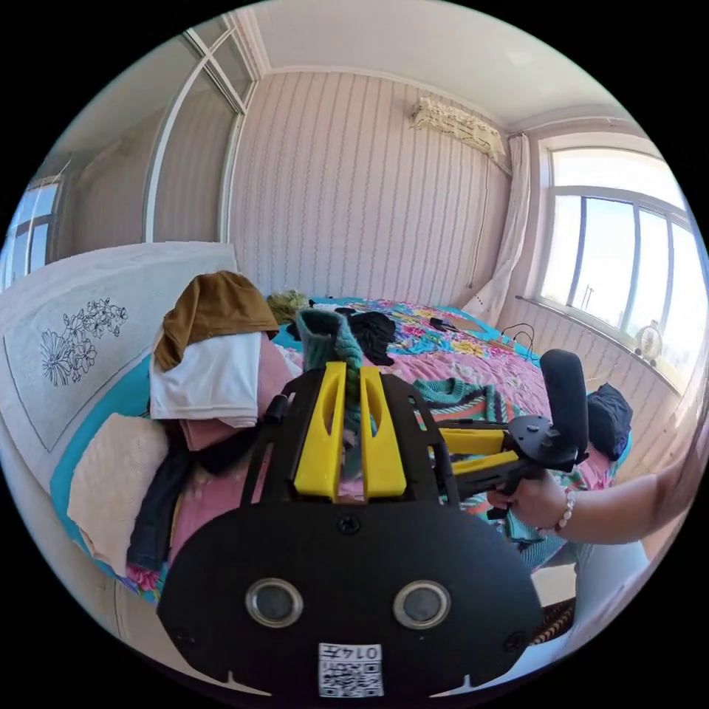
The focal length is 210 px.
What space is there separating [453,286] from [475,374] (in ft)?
5.090

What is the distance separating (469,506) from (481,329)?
1568mm

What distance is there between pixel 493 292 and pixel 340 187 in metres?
1.845

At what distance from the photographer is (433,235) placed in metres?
1.719

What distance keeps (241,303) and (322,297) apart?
1.608 metres

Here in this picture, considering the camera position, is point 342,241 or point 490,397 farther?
point 342,241

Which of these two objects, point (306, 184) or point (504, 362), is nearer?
point (504, 362)

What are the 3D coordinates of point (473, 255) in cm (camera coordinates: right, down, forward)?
(121.6, -113.4, 183.1)

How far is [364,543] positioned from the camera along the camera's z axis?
41mm

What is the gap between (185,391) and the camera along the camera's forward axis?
28.9cm

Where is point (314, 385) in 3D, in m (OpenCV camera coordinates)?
(-0.022, 0.012, 0.100)

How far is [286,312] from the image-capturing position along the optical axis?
1247 mm

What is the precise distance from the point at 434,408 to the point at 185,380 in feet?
2.102

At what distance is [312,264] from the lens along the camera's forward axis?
1.784 metres

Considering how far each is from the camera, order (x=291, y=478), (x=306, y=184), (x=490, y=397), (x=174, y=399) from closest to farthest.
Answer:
(x=291, y=478)
(x=174, y=399)
(x=490, y=397)
(x=306, y=184)

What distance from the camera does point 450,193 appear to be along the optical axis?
1468 millimetres

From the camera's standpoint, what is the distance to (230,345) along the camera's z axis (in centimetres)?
37.8

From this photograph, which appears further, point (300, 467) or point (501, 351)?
point (501, 351)

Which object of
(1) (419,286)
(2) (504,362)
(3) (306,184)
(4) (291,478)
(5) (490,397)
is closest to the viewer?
(4) (291,478)

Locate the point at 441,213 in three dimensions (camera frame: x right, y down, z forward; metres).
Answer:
(0.795, -1.420, 1.595)

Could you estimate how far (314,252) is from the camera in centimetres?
173.3

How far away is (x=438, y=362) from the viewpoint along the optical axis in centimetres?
89.9

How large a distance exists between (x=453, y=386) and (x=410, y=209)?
1.740 meters
